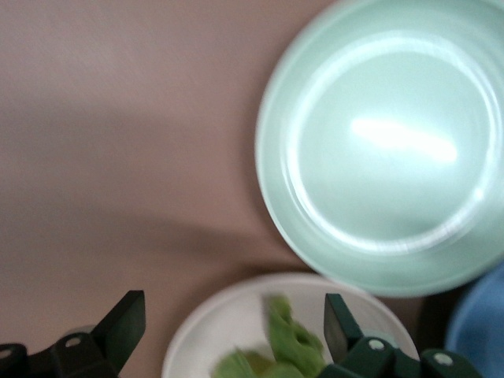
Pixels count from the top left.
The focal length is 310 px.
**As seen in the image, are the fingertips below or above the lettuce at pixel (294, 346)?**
above

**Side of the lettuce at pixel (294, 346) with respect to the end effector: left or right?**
right

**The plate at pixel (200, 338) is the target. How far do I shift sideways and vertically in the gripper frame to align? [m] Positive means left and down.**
[0.031, 0.055]

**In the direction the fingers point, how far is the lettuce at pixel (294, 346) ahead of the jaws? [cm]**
6.1

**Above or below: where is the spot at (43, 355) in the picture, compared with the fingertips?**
below

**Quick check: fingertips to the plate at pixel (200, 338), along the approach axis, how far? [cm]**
6.4

